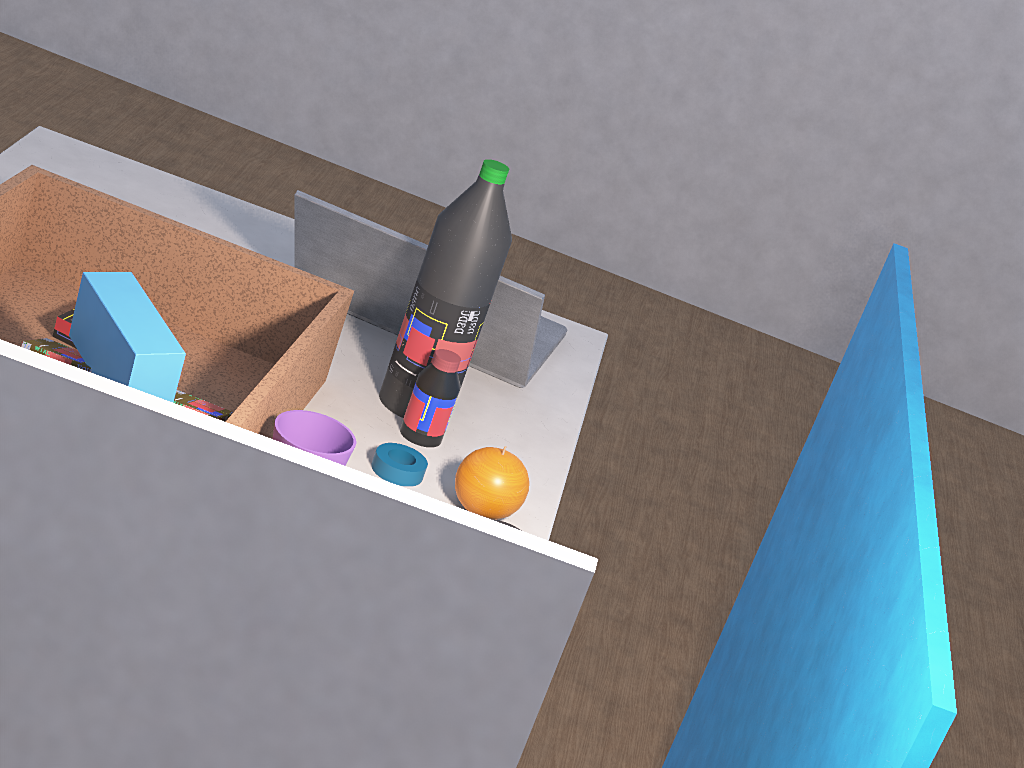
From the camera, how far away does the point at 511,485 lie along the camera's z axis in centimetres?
205.7

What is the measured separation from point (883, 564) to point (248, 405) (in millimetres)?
637

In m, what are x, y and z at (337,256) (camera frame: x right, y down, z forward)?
(-0.210, -0.154, 2.347)

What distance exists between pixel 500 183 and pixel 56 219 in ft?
1.705

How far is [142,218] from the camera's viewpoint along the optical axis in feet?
7.267

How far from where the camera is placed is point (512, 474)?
2.060m

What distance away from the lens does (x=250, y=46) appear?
5.268 m

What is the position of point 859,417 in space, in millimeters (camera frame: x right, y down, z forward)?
(416, 40, 2330)

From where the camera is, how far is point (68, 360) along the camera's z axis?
75.72 inches

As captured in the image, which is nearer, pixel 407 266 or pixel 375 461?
pixel 375 461

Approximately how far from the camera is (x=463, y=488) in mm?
2065

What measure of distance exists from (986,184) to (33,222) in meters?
3.262

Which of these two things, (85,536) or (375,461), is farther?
(375,461)

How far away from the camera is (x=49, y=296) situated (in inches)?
87.40

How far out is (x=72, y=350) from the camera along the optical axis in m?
1.982

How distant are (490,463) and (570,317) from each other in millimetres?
2871

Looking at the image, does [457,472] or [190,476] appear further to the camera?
[457,472]
